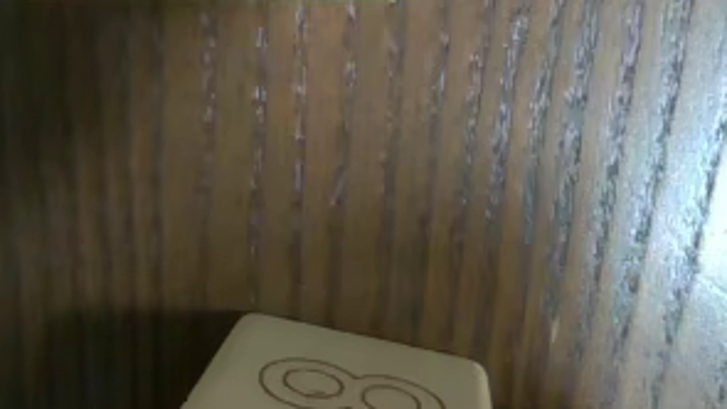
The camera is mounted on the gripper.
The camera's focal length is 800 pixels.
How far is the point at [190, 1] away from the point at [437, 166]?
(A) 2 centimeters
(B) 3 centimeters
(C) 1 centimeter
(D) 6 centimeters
(B) 3 centimeters
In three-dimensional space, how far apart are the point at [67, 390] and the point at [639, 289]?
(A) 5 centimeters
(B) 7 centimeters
(B) 7 centimeters
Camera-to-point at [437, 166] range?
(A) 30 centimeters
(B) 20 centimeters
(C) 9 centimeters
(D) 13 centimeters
(C) 9 centimeters
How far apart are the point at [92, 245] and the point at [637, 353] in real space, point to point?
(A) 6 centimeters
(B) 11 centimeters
(A) 6 centimeters
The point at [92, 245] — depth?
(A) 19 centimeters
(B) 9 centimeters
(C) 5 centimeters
(B) 9 centimeters
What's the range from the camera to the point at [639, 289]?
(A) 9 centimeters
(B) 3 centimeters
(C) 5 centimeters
(A) 9 centimeters
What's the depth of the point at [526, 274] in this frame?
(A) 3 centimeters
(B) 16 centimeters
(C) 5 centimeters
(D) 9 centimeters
(D) 9 centimeters
